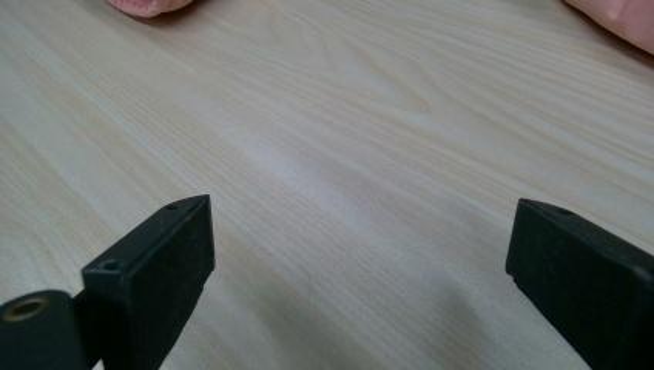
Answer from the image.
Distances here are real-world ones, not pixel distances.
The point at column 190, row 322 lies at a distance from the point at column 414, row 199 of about 9.4 cm.
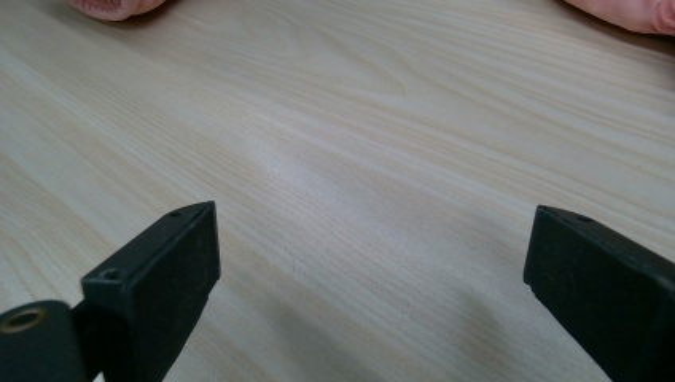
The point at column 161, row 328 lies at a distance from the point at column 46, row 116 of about 16.3 cm.
